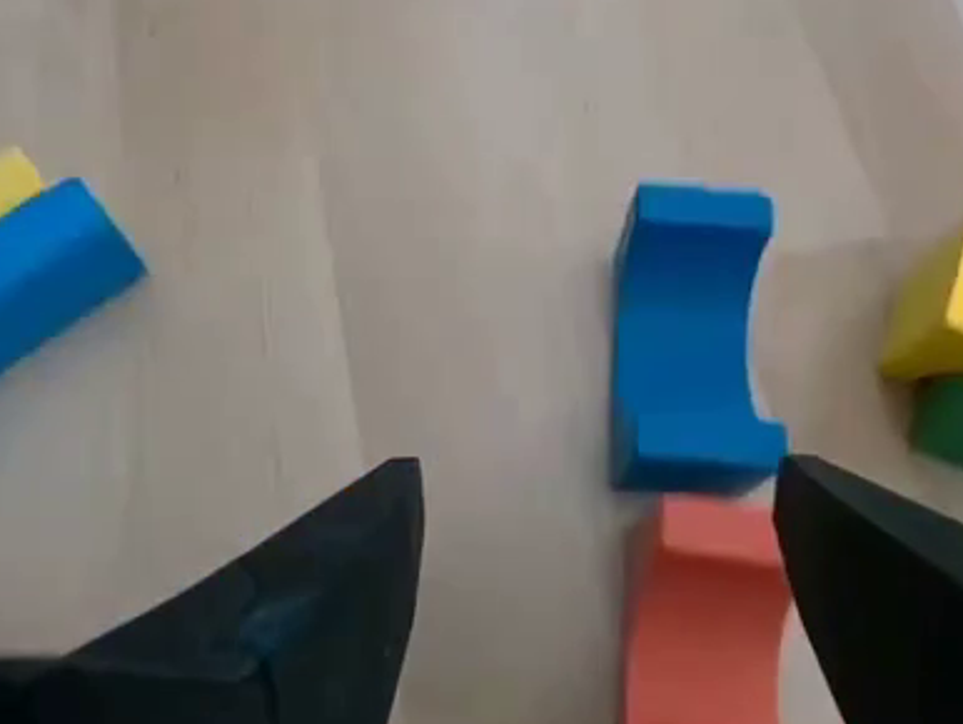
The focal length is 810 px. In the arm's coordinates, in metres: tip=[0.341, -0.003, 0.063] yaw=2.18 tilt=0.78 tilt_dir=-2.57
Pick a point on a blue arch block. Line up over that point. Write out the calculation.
Blue arch block: pixel (694, 443)
Where the gripper would land: (550, 585)
Error right in the picture ≈ 0.025 m
Error up in the picture ≈ 0.022 m
Picture right, in the arm's axes = (cos(yaw), sin(yaw)) = (cos(2.18), sin(2.18)) = (-0.572, 0.820)
Picture up, in the arm's axes = (-sin(yaw), cos(yaw)) = (-0.820, -0.572)
Move = error right × picture right + error up × picture up = 0.025 × (-0.572, 0.820) + 0.022 × (-0.820, -0.572) = (-0.032, 0.008) m
New position = tip + move = (0.341, -0.003) + (-0.032, 0.008) = (0.309, 0.005) m
Distance to move = √((-0.032)² + 0.008²) = 0.033 m
Lined up to begin with (within 0.02 m)? 0.033 ≥ 0.02, so no
